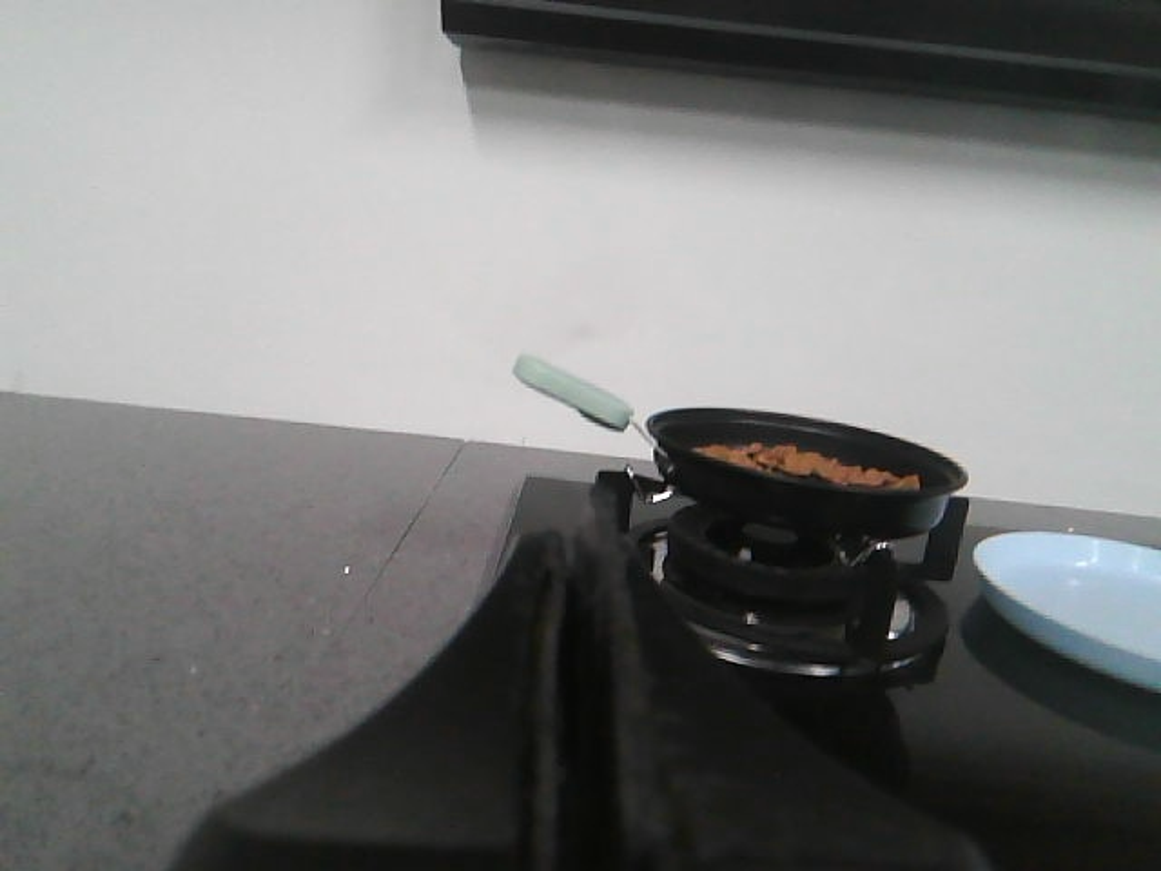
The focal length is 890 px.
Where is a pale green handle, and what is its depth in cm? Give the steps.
Pixel: (541, 376)
Edges: (515, 363), (630, 421)
Apparent size = √((630 - 515)² + (421 - 363)²) = 129 px
Real size ≈ 6.3 cm
Distance from the camera = focal length · real size / apparent size = 890 · 6.3 / 129 = 43.5 cm
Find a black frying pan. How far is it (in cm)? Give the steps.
Pixel: (804, 503)
Edges: (655, 449), (948, 498)
Apparent size = √((948 - 655)² + (498 - 449)²) = 297 px
Real size ≈ 13.8 cm
Distance from the camera = focal length · real size / apparent size = 890 · 13.8 / 297 = 41.4 cm
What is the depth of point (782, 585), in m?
0.430
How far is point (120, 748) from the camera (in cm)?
31.3
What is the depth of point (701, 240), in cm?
71.5
